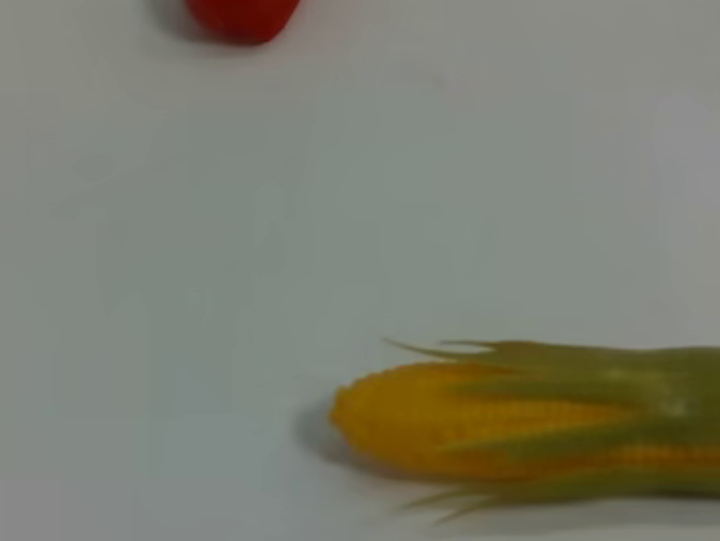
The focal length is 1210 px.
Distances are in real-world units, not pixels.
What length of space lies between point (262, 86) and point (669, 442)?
22.2 cm

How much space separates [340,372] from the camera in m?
0.376

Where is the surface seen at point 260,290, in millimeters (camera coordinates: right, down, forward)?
(-33, 7, 400)

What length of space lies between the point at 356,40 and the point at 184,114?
0.252 ft

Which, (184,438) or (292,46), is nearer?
(184,438)

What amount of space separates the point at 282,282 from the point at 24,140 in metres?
0.124

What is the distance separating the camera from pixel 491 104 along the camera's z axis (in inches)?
18.03

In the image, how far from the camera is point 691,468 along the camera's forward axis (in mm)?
327

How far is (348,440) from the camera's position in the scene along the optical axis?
340 millimetres

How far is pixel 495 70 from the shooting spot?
1.545 ft

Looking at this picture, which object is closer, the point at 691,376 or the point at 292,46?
the point at 691,376

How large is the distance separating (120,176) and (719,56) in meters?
0.230

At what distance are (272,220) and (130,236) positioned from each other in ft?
0.162

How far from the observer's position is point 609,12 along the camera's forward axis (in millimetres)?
492

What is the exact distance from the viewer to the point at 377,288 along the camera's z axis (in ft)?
1.308

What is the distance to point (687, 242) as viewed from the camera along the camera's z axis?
408 mm

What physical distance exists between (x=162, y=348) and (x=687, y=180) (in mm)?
190

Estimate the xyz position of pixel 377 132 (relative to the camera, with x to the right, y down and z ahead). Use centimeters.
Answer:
(0.7, -5.1, 45.0)

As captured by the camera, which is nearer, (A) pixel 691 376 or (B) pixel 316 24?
(A) pixel 691 376

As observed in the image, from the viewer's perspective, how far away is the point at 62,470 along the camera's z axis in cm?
35.5

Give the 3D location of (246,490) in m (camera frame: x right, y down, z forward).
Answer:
(-0.033, 0.064, 0.348)
